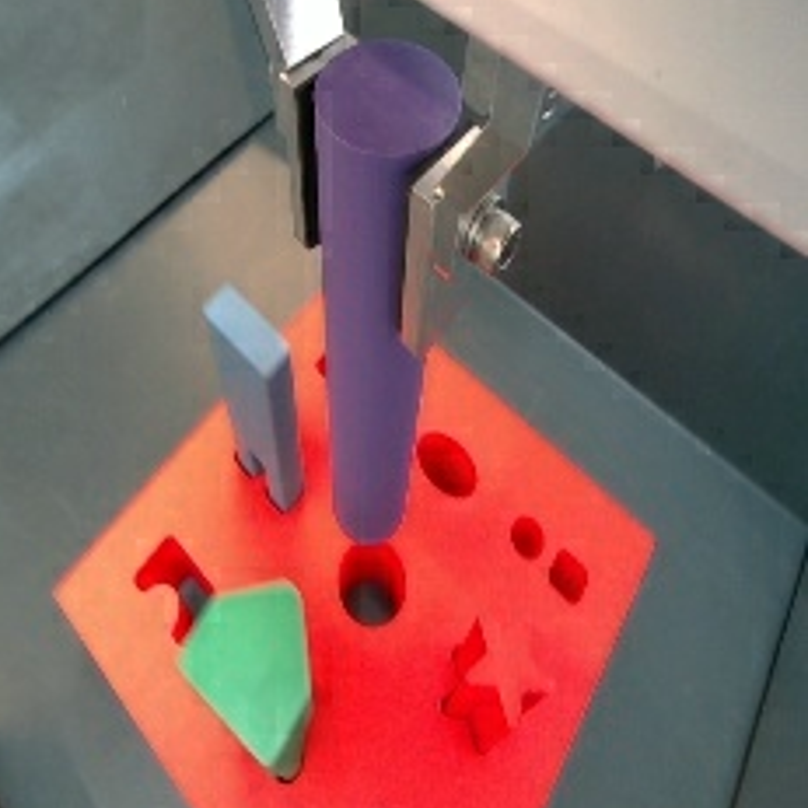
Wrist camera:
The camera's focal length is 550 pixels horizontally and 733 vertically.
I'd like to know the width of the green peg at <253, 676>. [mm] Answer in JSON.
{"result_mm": 38}
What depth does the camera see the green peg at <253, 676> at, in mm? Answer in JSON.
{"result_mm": 169}
